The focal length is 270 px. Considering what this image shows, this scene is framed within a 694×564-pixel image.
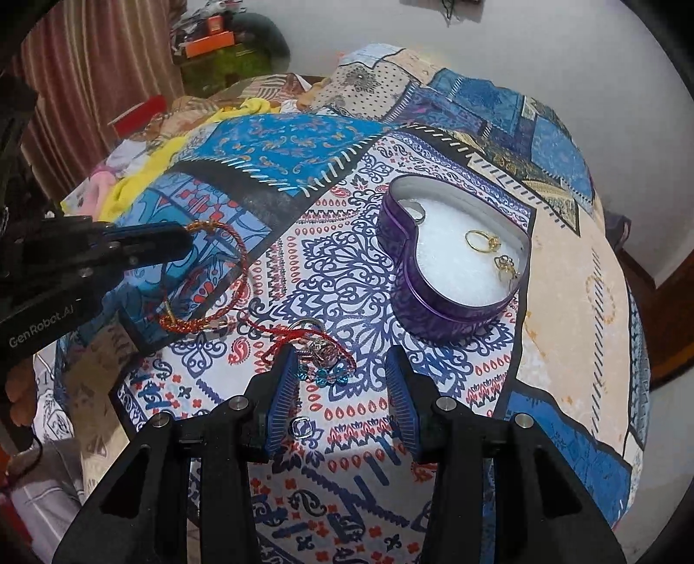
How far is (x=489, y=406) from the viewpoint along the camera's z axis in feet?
0.351

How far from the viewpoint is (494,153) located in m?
0.239

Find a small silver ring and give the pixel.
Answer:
(300, 427)

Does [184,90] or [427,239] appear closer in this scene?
[427,239]

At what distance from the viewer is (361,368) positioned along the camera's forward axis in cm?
12.4

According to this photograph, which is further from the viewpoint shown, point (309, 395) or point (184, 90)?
point (184, 90)

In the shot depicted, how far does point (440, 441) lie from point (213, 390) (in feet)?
0.334

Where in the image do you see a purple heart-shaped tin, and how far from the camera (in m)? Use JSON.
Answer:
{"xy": [451, 256], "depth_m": 0.138}

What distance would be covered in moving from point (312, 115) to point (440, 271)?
267 millimetres

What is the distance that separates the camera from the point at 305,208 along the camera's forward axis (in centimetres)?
19.1

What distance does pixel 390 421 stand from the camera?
107 mm

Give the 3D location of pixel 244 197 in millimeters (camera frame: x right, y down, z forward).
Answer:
(-69, -66, 183)

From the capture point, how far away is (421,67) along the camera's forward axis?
0.532 metres

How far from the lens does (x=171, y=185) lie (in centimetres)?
18.6

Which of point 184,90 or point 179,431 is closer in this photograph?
point 179,431

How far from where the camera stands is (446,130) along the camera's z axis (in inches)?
9.68

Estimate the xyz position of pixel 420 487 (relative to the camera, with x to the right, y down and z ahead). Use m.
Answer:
(0.034, 0.082, 0.084)

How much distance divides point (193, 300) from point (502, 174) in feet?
0.996
